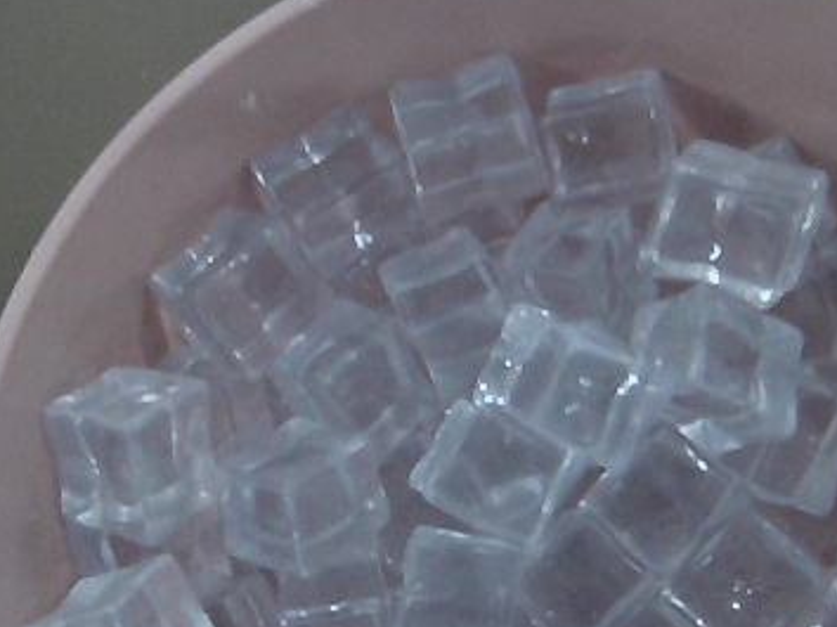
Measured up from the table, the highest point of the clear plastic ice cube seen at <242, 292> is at 0.068 m.
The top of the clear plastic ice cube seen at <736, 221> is 0.066 m above the table.
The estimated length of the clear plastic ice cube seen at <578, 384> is 0.029 m.
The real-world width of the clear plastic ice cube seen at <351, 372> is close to 0.027 m.
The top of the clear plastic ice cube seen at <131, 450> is 0.077 m above the table.
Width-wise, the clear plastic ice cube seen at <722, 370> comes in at 0.028 m.
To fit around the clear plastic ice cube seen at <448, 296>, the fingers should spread 0.019 m.
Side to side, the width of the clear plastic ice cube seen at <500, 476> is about 0.025 m.
